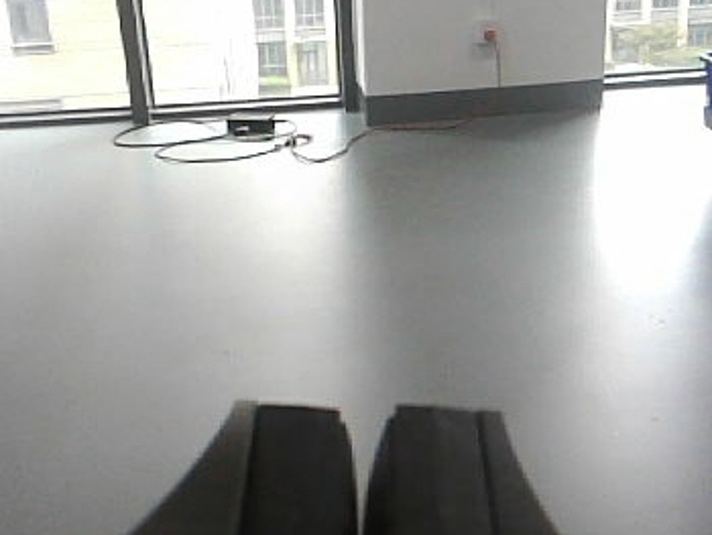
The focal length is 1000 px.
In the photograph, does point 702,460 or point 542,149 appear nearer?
point 702,460

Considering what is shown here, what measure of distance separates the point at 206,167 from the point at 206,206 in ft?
1.393

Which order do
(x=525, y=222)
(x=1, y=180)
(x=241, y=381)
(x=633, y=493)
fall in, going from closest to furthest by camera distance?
1. (x=633, y=493)
2. (x=241, y=381)
3. (x=525, y=222)
4. (x=1, y=180)

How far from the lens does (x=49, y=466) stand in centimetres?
181.8

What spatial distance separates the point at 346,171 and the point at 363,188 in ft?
0.600

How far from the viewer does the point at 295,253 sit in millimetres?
2717

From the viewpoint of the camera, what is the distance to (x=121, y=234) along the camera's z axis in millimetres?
2919

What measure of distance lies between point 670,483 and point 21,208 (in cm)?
225.3

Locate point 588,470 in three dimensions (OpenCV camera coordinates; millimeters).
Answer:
(396, 347, 1732)

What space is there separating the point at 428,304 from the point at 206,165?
4.683 ft

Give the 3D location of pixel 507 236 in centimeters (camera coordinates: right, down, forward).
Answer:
(41.2, -8.3, 274.7)

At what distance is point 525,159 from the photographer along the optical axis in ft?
11.253

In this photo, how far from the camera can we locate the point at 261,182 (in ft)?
10.916

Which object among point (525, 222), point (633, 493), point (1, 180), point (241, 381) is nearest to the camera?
point (633, 493)

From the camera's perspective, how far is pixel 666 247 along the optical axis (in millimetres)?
2637

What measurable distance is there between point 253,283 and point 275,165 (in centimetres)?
102.8

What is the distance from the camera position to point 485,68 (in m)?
3.865

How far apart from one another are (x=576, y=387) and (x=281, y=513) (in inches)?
76.84

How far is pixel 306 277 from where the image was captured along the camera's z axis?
2560 mm

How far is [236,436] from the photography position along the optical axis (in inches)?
4.30

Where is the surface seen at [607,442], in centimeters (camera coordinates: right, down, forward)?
(44.4, 31.0, 180.0)

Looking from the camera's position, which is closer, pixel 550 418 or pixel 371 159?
pixel 550 418

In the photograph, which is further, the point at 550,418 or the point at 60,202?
the point at 60,202
